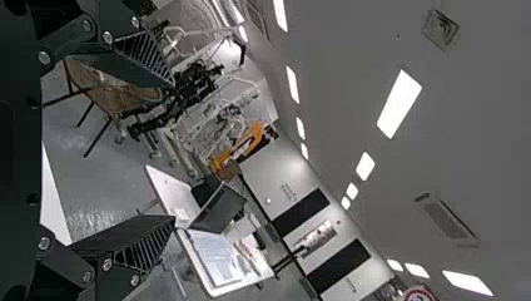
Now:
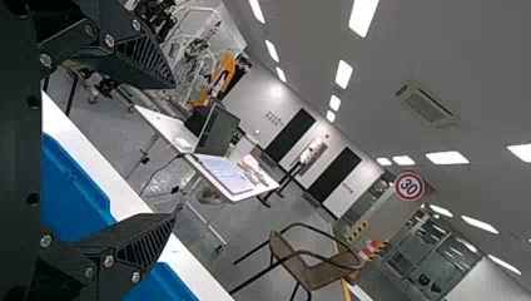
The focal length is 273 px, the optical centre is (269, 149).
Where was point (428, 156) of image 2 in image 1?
[446, 274]
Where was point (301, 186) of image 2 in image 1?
[301, 270]
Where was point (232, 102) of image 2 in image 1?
[252, 166]
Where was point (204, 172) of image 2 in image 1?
[192, 254]
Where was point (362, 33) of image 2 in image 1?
[389, 134]
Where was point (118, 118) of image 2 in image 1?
[136, 161]
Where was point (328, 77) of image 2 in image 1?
[350, 165]
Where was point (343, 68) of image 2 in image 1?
[366, 161]
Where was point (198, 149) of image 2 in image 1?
[194, 224]
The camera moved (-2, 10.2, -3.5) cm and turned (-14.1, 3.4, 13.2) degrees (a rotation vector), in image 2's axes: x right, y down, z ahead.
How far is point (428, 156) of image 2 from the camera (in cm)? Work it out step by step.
Match in image 1: (446, 274)
Lens distortion: small
Corrected for the turn = (446, 274) rotated by (14.1, -3.4, -13.2) degrees = (429, 161)
Disparity in y = 161 - 156 = 5 px, too small to triangulate
Depth by eye ≈ 540.5 cm
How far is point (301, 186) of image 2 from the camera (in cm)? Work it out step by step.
Match in image 1: (301, 270)
Lens distortion: small
Corrected for the turn = (301, 270) rotated by (14.1, -3.4, -13.2) degrees = (300, 188)
Disparity in y = 188 - 186 = 2 px, too small to triangulate
Depth by eye ≈ 943.8 cm
